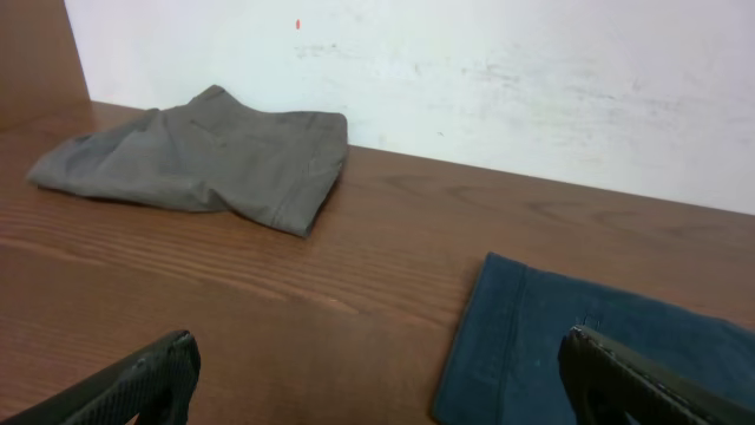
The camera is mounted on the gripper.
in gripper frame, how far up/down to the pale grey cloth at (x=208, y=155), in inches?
2.7 down
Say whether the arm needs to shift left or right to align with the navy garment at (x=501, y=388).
right
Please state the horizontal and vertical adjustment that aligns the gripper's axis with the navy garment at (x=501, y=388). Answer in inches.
3.4 right / 6.2 down
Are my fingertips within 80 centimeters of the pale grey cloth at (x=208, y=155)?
yes
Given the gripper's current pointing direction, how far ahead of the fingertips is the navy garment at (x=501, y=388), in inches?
4.6
